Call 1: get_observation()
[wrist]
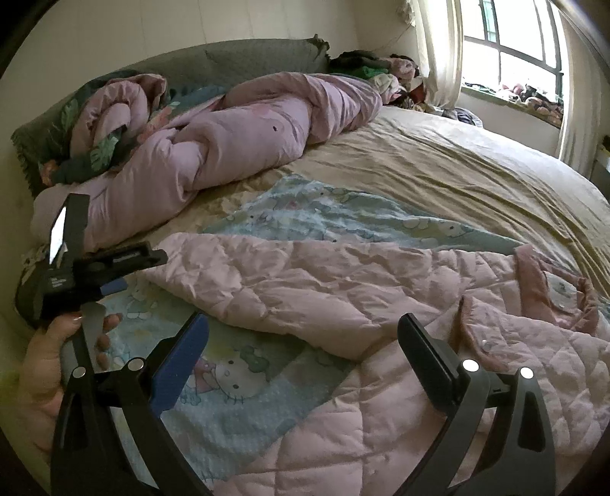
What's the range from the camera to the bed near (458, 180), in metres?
0.521 metres

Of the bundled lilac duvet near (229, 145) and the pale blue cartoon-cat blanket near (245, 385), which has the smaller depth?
the pale blue cartoon-cat blanket

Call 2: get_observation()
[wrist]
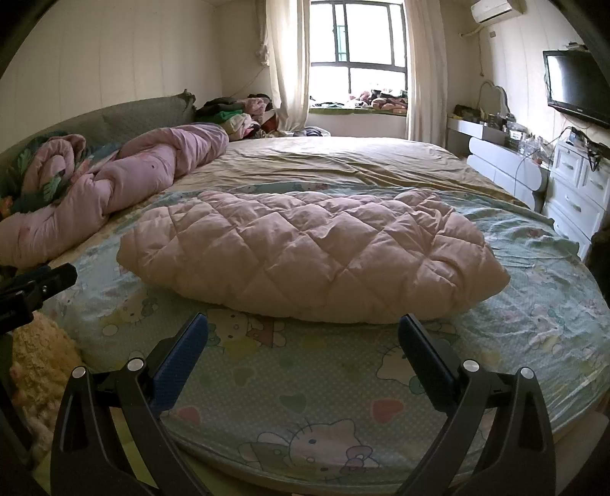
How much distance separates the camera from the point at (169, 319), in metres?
0.306 metres

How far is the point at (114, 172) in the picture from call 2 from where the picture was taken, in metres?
0.670 metres

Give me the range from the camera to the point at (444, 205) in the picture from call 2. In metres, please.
0.359 metres

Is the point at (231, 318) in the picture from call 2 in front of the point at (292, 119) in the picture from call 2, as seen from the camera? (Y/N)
Y

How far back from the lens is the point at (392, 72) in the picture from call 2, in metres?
2.489 metres

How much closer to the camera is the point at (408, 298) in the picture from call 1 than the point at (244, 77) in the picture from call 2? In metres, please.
2.116 metres

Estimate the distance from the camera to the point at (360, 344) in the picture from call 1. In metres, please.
0.226 metres

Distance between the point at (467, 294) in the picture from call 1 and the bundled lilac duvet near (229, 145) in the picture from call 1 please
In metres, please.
0.581 metres

